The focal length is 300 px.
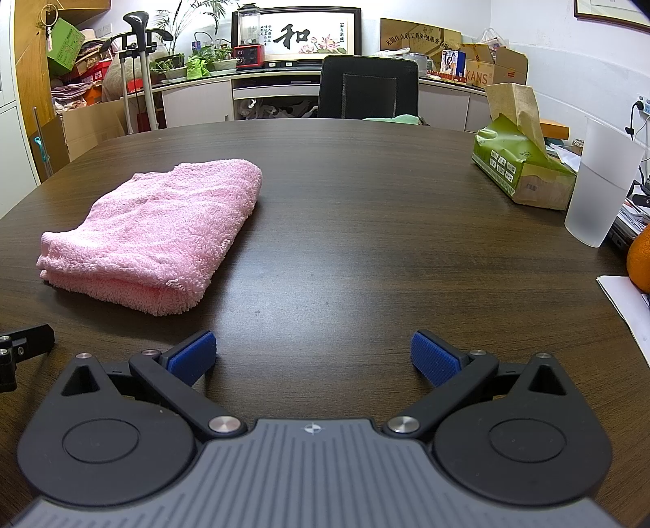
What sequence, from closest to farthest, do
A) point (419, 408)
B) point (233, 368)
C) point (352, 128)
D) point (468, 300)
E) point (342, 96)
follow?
point (419, 408), point (233, 368), point (468, 300), point (352, 128), point (342, 96)

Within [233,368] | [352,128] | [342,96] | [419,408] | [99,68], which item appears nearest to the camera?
[419,408]

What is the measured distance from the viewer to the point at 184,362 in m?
0.097

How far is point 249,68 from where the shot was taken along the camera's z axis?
1425mm

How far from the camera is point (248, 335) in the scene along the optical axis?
0.155 meters

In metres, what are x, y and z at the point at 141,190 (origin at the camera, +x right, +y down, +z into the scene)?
(-0.159, -0.068, 0.237)

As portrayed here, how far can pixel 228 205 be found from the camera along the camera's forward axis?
0.698ft

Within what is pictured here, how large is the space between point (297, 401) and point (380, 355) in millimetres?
48

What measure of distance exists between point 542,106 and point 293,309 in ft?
5.856

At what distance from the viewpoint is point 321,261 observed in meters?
0.203

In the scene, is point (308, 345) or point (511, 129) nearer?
point (308, 345)

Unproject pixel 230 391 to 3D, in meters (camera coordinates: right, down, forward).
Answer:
(-0.040, 0.059, 0.129)

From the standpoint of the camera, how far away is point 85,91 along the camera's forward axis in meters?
1.301

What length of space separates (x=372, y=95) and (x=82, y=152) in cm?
143.9

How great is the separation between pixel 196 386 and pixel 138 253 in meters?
0.091

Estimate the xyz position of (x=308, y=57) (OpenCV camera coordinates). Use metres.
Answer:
(-0.044, -1.323, 1.596)

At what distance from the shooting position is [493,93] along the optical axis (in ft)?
1.015

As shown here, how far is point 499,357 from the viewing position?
139 millimetres

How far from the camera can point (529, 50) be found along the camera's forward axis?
105.3 centimetres

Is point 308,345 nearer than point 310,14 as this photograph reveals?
Yes

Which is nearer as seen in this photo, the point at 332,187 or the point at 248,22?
the point at 332,187

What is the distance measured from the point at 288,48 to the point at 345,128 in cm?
158.4

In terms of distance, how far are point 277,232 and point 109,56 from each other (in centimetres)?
227.4
